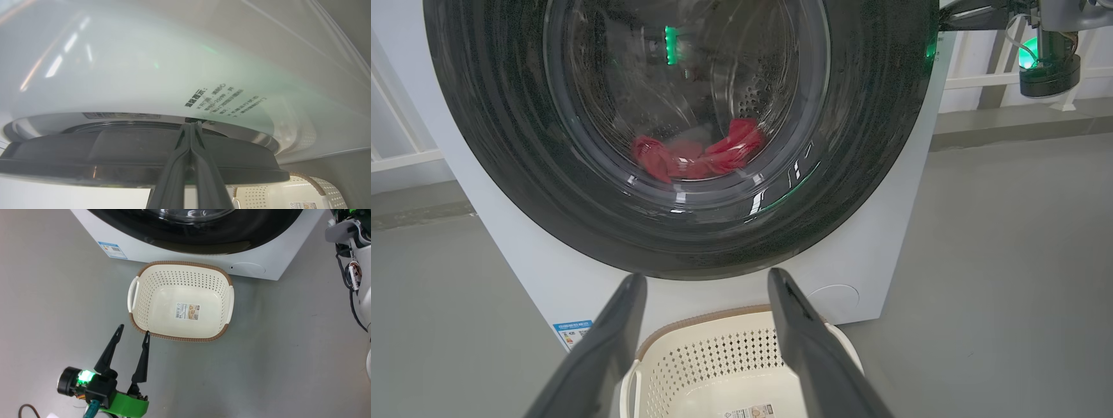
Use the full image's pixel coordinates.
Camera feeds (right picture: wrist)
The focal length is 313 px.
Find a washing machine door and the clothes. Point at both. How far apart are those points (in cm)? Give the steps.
Washing machine door: at (518, 193), depth: about 31.0 cm
Clothes: at (698, 157), depth: about 43.6 cm
Difference in the image plane: about 18.4 cm
Depth difference = 43.6 - 31.0 = 12.6 cm
Total distance = sqrt(difference in the image plane^2 + depth difference^2) = sqrt(18.4^2 + 12.6^2) = 22.3 cm
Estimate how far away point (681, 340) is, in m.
0.473
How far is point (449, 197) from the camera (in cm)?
105.0
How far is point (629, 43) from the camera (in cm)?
34.0
